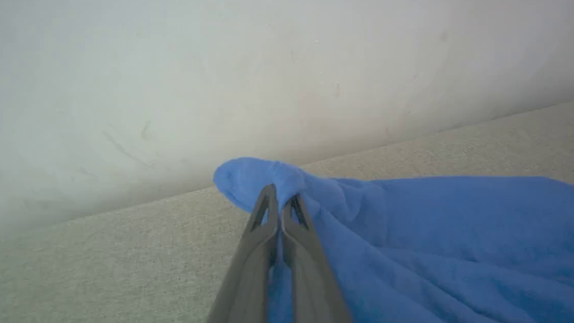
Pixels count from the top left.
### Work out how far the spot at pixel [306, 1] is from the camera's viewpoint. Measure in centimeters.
About 20.4 centimeters.

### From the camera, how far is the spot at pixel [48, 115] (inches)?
9.5 inches.

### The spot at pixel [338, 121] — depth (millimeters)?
322 millimeters.

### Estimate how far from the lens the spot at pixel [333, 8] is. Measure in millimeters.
212 millimeters from the camera.

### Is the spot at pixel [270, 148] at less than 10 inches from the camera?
no

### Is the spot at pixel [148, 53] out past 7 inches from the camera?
yes

